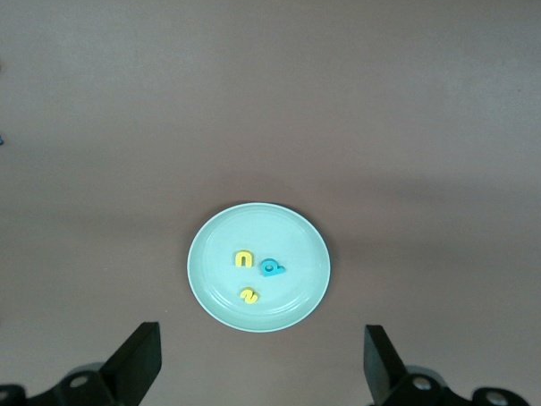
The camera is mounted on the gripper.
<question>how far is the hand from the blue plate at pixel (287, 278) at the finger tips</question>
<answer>That's about 34.5cm.</answer>
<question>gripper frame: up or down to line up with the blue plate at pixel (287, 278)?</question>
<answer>It's down in the gripper's frame.</answer>
